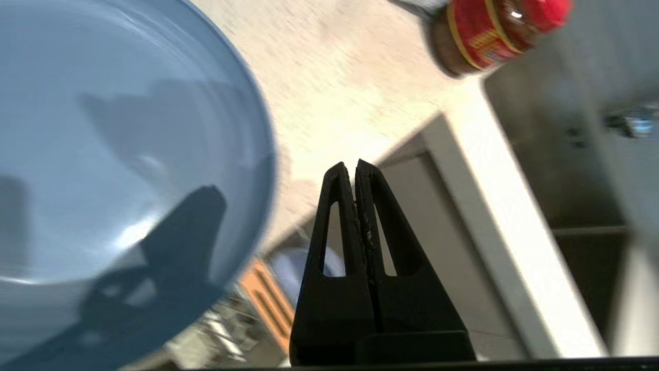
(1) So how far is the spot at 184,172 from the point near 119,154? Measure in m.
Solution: 0.037
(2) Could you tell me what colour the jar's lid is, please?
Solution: The jar's lid is red.
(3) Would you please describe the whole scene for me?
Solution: The view looks down at a pale kitchen counter at a tilted angle, with a black gripper in the foreground. A shiny, round blue dish fills the left side, and a jar with a red lid stands near the top. Below the counter, an open drawer holds some blurry items.
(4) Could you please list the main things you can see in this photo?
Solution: Blue round dish, jar, black gripper, countertop, open drawer.
